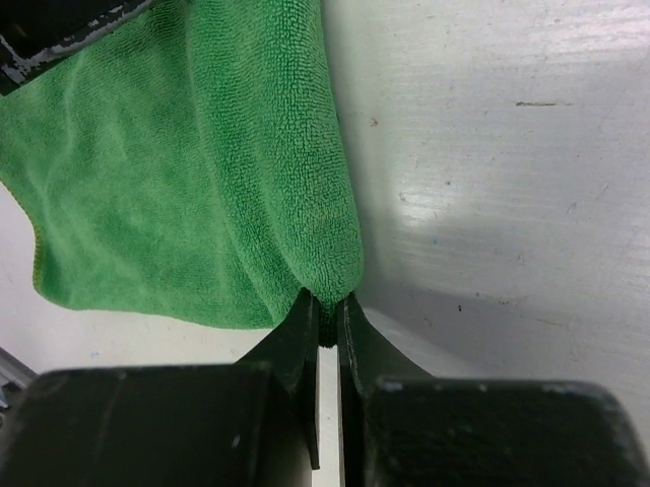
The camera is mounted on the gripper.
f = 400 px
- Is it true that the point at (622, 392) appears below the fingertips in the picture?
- Yes.
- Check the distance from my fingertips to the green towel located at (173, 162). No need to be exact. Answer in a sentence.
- Measured from the fingertips, the green towel is 4 inches away.
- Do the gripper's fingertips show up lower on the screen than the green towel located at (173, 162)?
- Yes.
